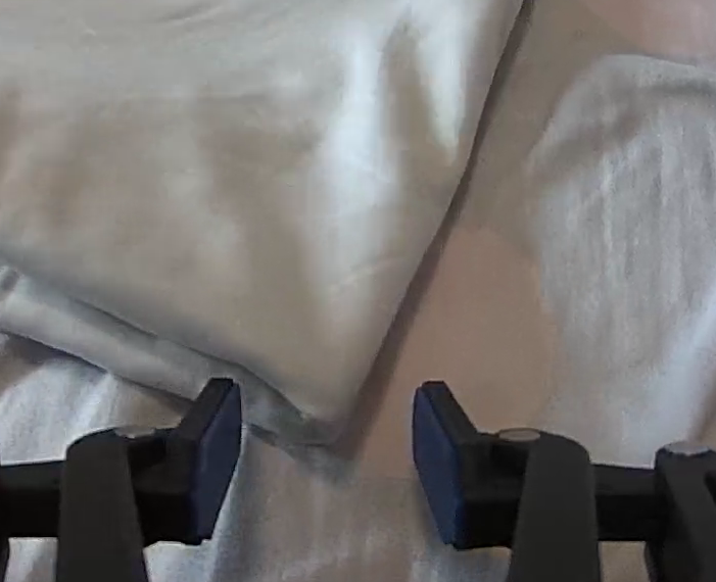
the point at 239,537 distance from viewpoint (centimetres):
16.6
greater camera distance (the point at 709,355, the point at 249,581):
point at 709,355
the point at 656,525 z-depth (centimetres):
8.6
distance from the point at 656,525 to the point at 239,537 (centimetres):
10.6
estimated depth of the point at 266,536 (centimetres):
16.7
